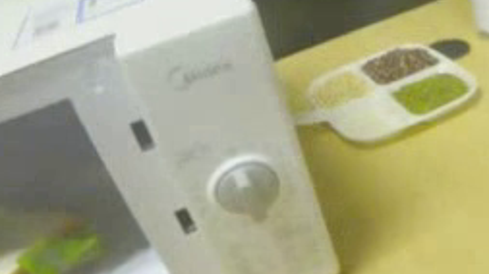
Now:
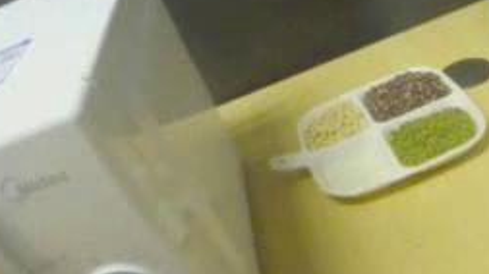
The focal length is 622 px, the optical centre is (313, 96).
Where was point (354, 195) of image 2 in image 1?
[371, 141]
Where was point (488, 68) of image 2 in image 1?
[465, 46]
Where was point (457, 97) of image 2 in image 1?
[446, 65]
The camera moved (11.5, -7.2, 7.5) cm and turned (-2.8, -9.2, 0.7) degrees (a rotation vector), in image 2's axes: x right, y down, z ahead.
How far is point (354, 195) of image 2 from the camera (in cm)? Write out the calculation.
Same point in image 1: (371, 141)
Lens distortion: too large to triangulate
Depth: about 50.4 cm
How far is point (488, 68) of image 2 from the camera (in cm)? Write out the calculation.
Same point in image 1: (465, 46)
Lens distortion: too large to triangulate
Depth: about 60.2 cm
